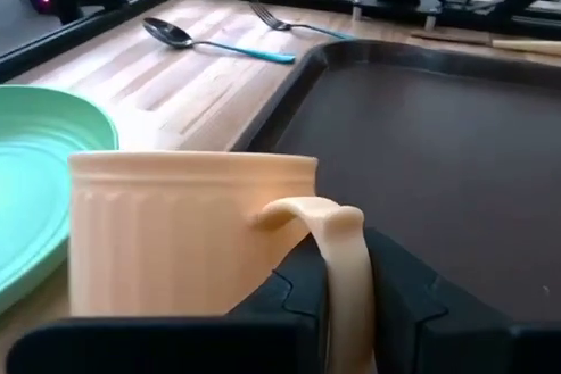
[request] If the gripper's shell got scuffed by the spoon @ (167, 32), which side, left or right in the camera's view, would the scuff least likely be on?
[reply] right
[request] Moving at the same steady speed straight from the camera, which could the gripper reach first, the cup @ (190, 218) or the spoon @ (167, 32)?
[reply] the cup
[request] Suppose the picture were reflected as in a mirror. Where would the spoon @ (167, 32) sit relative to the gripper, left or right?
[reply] right
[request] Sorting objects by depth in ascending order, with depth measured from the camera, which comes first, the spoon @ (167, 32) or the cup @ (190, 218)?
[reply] the cup
